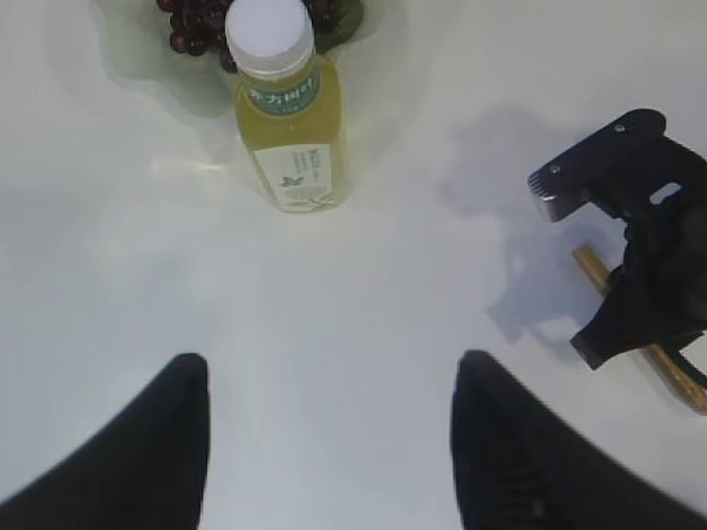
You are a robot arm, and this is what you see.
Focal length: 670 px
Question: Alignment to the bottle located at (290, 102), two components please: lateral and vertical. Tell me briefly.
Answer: That's 0.7 in left and 0.2 in up.

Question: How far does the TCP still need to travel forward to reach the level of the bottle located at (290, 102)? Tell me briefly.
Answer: Still 9.6 in.

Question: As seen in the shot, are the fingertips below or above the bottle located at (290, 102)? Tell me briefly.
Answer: The fingertips appear below the bottle located at (290, 102) in the shot.

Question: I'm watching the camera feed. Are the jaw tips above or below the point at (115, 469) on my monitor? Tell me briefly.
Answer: The jaw tips appear above the point at (115, 469) in the picture.

